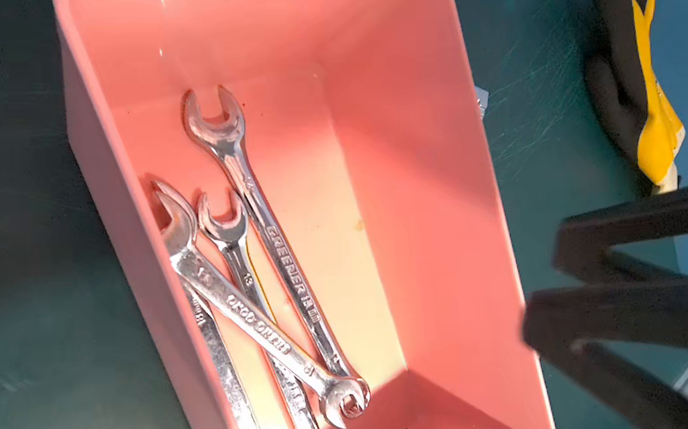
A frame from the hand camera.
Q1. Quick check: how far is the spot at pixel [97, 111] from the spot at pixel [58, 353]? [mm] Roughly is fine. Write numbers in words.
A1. One hundred six millimetres

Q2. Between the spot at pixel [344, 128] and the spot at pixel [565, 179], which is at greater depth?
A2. The spot at pixel [565, 179]

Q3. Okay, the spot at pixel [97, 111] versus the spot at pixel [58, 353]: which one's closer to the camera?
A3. The spot at pixel [97, 111]

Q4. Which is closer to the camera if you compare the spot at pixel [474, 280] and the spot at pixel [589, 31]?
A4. The spot at pixel [474, 280]

